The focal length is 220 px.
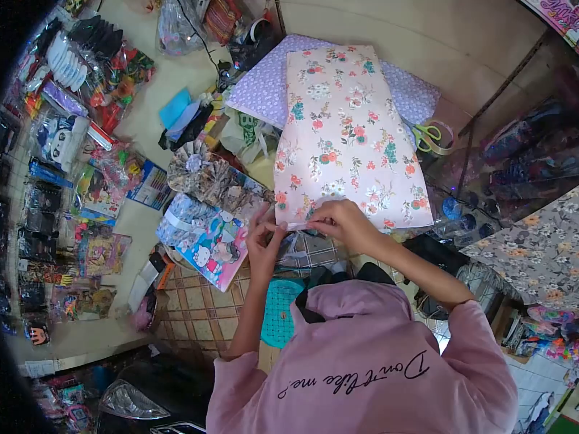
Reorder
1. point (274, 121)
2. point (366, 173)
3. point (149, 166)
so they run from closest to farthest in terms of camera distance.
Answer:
1. point (366, 173)
2. point (274, 121)
3. point (149, 166)

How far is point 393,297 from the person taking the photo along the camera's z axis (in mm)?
440

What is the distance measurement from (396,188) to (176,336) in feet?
6.184

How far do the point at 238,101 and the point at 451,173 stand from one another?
669 millimetres

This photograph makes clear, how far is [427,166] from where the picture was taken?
65.5 cm

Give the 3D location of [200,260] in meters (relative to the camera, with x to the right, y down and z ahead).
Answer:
(-0.429, 0.206, 0.992)

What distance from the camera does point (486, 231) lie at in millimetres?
530

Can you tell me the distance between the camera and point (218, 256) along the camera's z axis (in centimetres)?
91.6

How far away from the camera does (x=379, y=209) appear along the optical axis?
15.44 inches

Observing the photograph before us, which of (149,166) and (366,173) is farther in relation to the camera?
(149,166)

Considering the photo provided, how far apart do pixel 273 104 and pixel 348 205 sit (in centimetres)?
34.2

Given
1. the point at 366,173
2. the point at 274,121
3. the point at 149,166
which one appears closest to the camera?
the point at 366,173

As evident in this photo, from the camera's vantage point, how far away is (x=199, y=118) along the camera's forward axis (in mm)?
1050

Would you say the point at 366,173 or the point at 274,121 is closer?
the point at 366,173

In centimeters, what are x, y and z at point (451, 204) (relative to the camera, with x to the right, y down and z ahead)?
(50.5, -4.1, 56.4)

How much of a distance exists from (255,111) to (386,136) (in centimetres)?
33.5

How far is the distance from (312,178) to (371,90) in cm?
21.8

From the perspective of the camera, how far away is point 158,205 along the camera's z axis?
4.645 feet

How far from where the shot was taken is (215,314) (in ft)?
4.782

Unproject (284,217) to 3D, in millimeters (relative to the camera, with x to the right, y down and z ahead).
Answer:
(-10, 0, 416)

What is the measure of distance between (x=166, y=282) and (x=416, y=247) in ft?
6.064

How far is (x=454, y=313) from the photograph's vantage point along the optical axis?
0.279 metres
